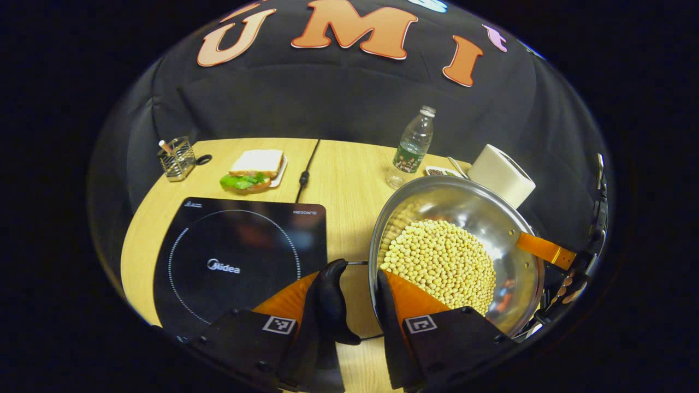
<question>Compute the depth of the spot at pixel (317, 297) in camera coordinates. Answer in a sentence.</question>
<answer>From the viewpoint of this photo, the spot at pixel (317, 297) is 9.7 cm away.</answer>
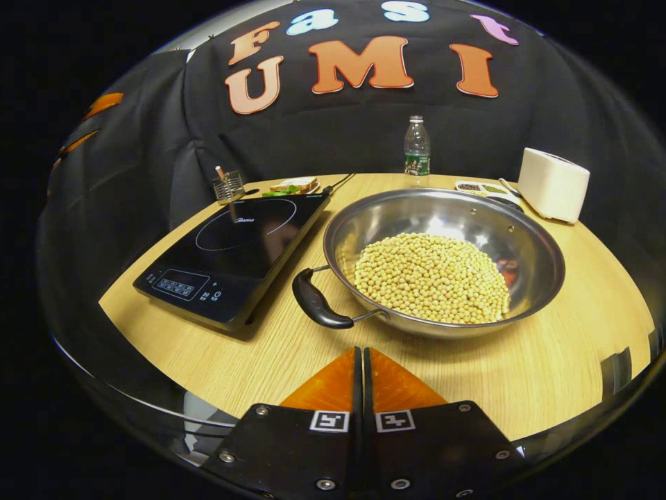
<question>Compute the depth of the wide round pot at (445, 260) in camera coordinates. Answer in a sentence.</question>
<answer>From the viewpoint of this photo, the wide round pot at (445, 260) is 23.7 cm away.</answer>
